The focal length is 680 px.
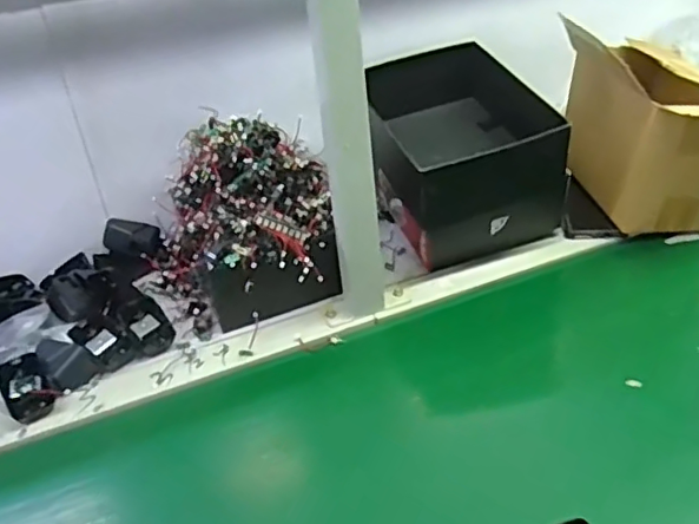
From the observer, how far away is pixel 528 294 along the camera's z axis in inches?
32.43

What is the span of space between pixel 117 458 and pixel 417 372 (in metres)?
0.323

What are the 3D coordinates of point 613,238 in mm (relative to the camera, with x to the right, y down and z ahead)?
(334, -29, 854)

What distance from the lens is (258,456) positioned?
708 millimetres

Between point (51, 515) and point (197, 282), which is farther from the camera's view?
point (197, 282)

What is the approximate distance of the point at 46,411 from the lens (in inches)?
27.10

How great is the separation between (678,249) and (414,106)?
38.5cm

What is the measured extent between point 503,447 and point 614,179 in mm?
360

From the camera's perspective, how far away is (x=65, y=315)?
2.638ft

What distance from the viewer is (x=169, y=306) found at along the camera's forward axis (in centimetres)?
82.1

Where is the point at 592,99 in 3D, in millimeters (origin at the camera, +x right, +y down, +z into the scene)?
(328, -219, 904)

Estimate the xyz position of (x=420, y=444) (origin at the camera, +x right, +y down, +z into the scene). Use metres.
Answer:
(0.078, 0.200, 0.755)

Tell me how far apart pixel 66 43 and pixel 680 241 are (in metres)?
0.781

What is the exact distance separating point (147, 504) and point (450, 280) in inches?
16.12

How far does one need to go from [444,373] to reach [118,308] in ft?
1.244

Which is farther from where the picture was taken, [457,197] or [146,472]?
[457,197]

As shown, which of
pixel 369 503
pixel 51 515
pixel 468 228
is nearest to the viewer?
pixel 51 515

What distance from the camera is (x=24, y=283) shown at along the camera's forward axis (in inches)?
34.99

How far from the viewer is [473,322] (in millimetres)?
795

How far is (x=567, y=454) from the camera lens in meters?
0.745

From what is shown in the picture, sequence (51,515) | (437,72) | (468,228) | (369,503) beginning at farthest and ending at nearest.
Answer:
(437,72) → (468,228) → (369,503) → (51,515)

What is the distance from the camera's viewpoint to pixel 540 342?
31.34 inches

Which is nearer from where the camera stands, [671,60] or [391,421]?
[391,421]
